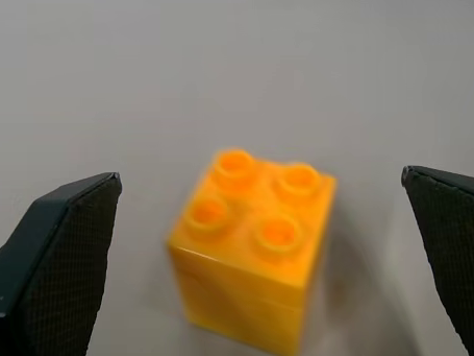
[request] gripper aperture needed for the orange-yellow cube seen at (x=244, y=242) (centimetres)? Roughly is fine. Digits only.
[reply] 3
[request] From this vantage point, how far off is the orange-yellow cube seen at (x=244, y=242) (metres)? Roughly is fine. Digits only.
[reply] 0.09
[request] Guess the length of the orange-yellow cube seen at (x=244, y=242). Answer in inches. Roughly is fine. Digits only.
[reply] 2
